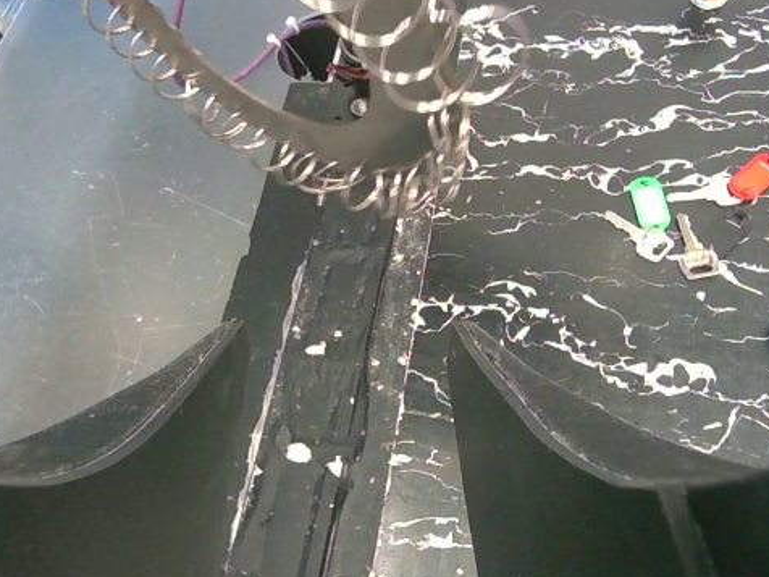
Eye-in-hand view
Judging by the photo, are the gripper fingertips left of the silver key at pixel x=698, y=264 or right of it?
left
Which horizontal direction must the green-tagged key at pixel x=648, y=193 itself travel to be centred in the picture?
left
